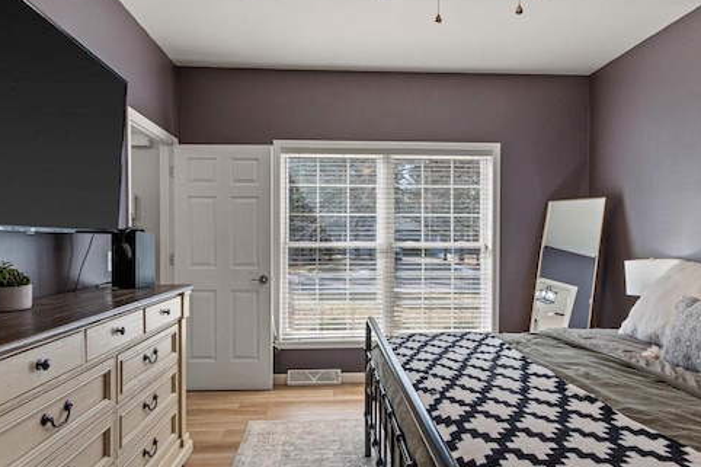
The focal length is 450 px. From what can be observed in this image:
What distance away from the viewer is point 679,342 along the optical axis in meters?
1.81

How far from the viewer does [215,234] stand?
3.71 metres

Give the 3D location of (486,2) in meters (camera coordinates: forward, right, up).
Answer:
(2.74, 0.83, 1.41)

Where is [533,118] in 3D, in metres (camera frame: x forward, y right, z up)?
(3.98, 1.63, 1.02)

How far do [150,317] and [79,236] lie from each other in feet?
2.04

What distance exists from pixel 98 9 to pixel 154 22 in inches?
23.1

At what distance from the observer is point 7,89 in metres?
1.54

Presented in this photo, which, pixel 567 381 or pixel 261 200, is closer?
pixel 567 381

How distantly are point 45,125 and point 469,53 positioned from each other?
9.63 ft

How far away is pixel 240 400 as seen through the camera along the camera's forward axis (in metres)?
3.46

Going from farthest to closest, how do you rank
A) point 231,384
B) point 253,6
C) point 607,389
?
point 231,384 > point 253,6 > point 607,389

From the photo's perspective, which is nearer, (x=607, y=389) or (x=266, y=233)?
(x=607, y=389)

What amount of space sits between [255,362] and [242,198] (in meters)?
1.37

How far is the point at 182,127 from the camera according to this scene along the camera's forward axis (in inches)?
151

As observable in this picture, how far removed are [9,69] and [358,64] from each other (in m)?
2.67

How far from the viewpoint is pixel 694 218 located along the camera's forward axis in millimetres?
2815

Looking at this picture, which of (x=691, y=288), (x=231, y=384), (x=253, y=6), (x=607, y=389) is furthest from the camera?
(x=231, y=384)

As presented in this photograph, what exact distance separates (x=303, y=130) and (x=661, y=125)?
271 cm

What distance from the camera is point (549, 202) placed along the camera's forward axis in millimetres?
3940

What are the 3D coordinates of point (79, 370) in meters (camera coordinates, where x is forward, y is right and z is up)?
(1.48, -0.90, -0.46)

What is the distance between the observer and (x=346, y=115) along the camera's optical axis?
388 cm

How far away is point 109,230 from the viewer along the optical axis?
2204 mm
